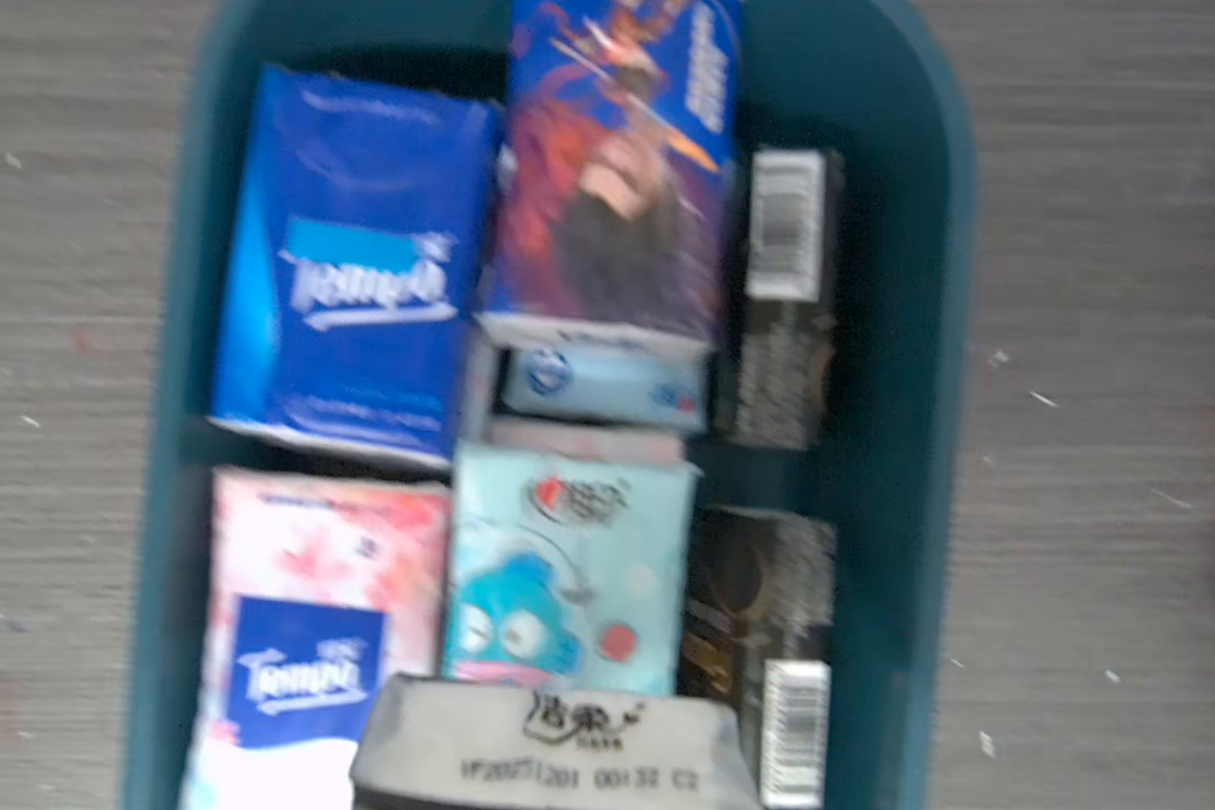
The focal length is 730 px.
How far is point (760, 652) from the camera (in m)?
0.17
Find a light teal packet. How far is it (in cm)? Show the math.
Pixel: (565, 567)
Edge pixels: (450, 557), (685, 579)
Size in the image = √((685 - 450)² + (579 - 557)²) = 236 px
True size ≈ 5.0 cm
Depth = focal length × true size / size in the image = 730 × 5.0 / 236 = 15.5 cm
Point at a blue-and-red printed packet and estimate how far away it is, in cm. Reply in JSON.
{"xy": [615, 150], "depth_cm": 15.3}
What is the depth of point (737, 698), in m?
0.17
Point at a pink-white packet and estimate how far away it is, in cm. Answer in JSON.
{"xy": [315, 637], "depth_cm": 15.4}
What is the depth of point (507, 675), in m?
0.15
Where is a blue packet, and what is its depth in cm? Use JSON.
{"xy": [352, 265], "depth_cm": 15.4}
